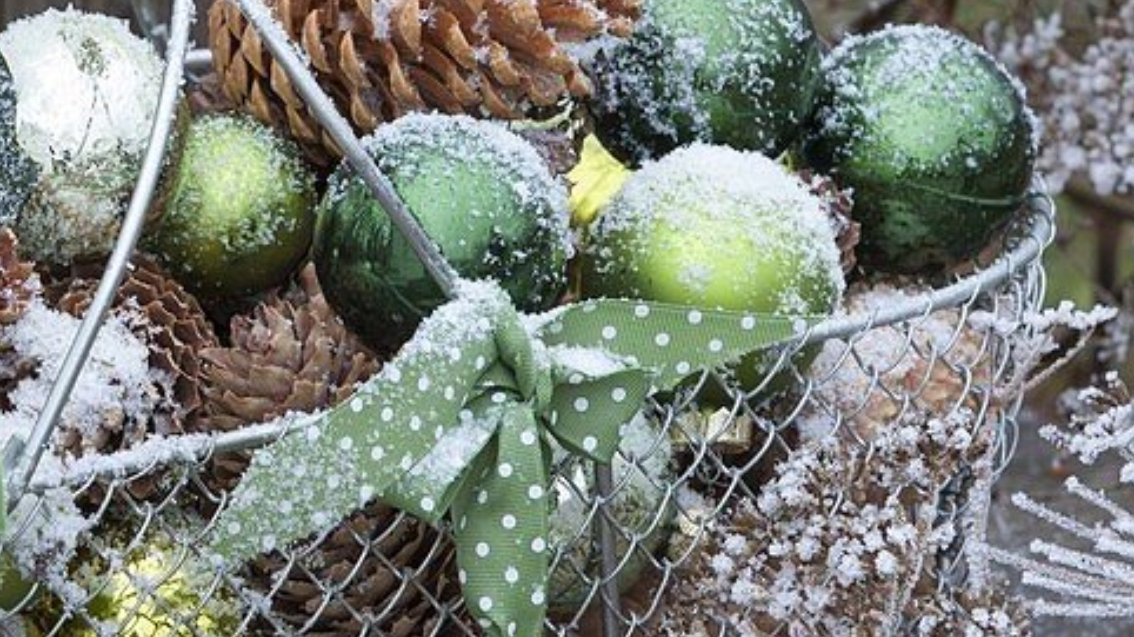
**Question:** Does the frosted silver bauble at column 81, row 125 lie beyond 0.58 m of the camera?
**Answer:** Yes

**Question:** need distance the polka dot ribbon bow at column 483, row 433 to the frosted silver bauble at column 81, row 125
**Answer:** 0.148 m

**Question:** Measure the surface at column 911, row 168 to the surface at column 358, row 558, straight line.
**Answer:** ~0.199 m

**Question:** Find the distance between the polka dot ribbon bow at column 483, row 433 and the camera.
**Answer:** Its depth is about 0.876 m.

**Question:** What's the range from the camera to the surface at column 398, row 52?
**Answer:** Its depth is about 0.965 m.

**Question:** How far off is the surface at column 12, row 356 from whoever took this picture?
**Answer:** Approximately 0.926 m.

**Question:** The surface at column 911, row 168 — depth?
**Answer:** 0.997 m, roughly.

